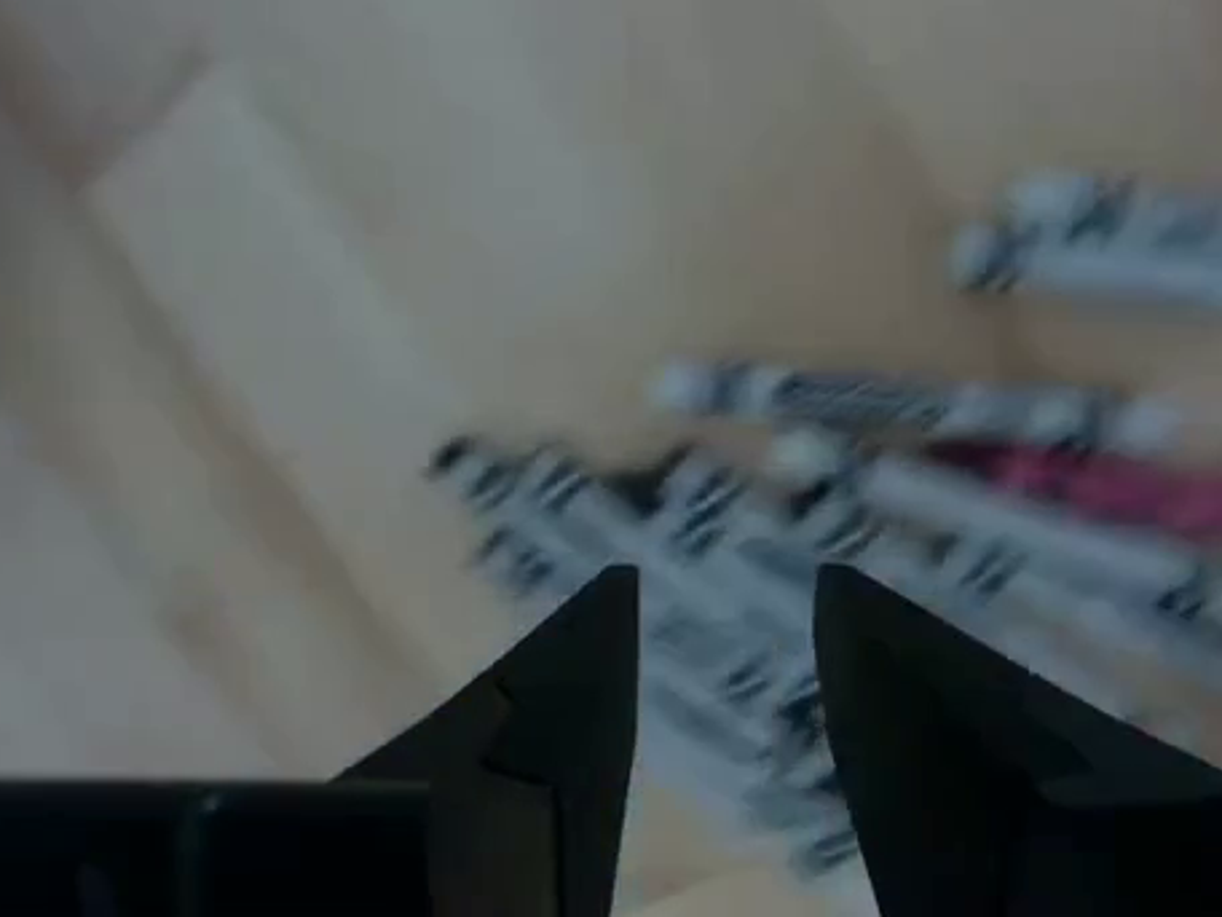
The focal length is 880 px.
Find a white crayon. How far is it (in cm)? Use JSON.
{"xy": [1057, 416], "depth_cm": 14.5}
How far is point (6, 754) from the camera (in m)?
0.218
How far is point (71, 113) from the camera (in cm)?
16.9
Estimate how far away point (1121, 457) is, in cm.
14.4
